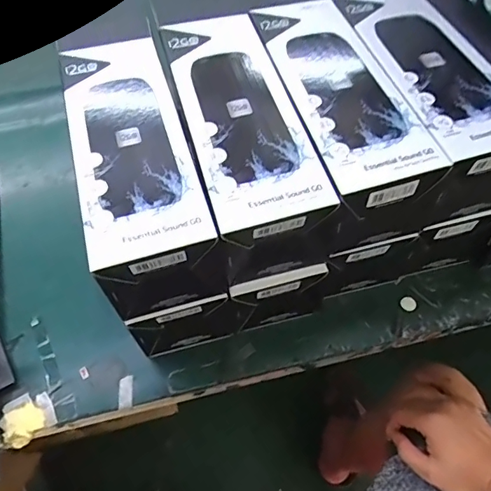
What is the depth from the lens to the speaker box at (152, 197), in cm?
33.4
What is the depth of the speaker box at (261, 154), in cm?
34.7
